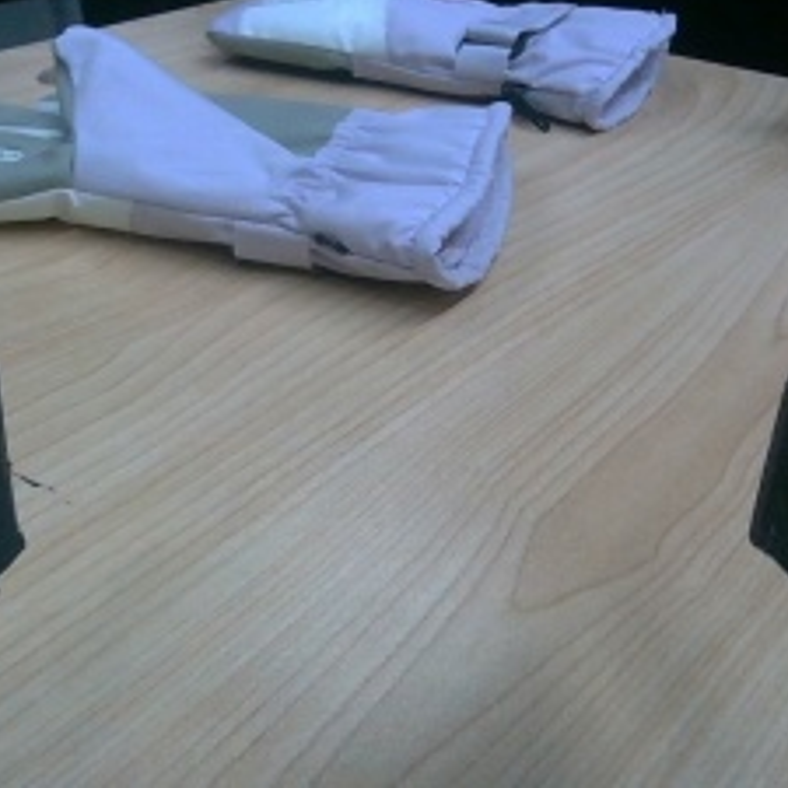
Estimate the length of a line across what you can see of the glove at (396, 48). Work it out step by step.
Physical size ≈ 23.8 cm
Endpoints: (212, 28), (658, 77)
Size in the image = √((658 − 212)² + (77 − 28)²) = 449 px
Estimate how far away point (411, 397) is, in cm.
20.0
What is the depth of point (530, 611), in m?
0.147
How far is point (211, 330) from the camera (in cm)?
22.8
